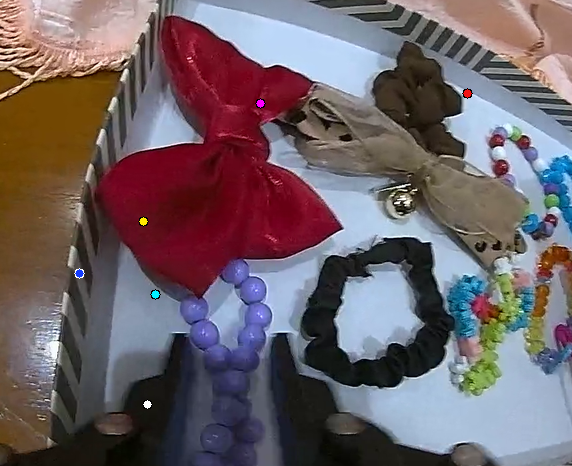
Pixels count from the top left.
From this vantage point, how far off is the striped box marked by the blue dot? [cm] roughly 10.0 centimeters
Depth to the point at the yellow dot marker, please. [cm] roughly 11.1 centimeters
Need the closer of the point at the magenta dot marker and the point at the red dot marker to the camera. the point at the magenta dot marker
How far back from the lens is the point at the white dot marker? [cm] roughly 8.4 centimeters
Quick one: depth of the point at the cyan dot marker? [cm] roughly 13.5 centimeters
